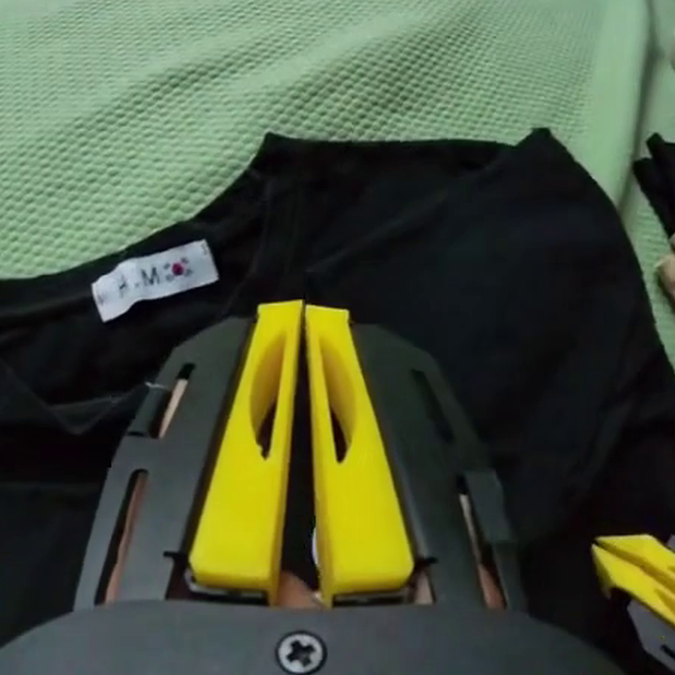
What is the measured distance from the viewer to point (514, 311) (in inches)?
11.44

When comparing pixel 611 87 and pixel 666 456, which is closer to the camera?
pixel 666 456

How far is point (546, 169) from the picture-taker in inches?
12.75

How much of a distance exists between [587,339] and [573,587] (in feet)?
0.668

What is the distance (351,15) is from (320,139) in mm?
179

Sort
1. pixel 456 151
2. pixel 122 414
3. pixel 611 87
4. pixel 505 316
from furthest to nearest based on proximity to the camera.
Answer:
pixel 611 87 → pixel 456 151 → pixel 505 316 → pixel 122 414

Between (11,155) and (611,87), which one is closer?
(11,155)

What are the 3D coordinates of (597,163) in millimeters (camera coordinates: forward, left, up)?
(358, -263, 173)

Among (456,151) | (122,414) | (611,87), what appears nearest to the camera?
(122,414)

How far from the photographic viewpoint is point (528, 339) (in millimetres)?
285

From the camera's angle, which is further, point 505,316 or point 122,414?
point 505,316

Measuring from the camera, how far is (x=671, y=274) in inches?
12.97

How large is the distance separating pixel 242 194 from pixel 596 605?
442 millimetres

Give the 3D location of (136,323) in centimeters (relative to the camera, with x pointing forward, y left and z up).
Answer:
(25.3, 13.0, 0.9)

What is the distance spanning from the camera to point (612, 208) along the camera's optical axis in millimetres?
317

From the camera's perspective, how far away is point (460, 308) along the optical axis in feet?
0.967

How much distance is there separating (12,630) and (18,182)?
0.335 m

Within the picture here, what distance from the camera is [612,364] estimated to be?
0.309m

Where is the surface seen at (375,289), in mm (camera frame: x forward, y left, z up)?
(296, -27, 34)

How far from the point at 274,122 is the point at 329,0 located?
19.9 cm

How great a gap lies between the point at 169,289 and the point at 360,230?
14.3cm

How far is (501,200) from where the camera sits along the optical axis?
32.5cm

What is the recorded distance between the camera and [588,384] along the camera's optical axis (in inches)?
11.92
